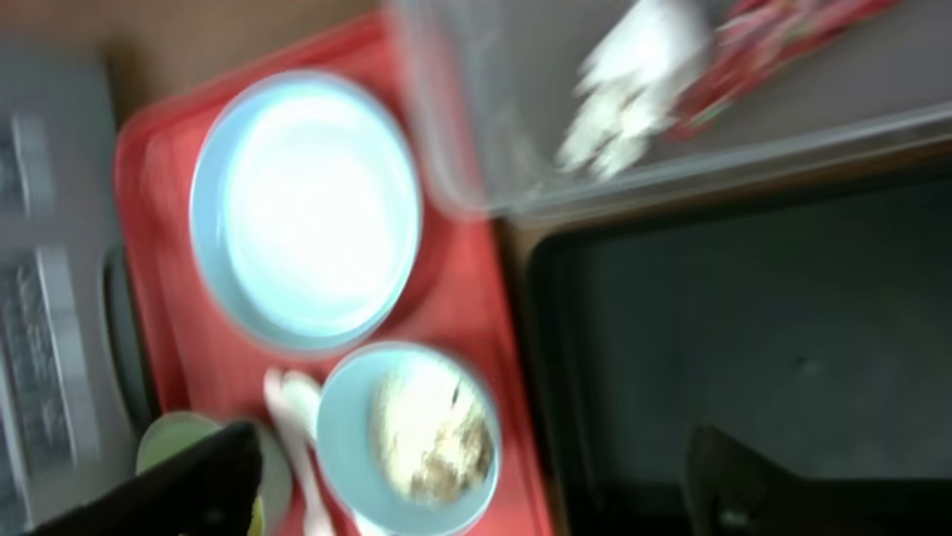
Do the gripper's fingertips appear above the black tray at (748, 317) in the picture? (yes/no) No.
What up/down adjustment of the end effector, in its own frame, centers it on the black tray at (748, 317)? It's 2.4 inches down.
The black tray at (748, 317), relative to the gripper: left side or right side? My answer: right.
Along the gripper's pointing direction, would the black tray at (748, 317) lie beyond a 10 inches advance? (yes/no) no
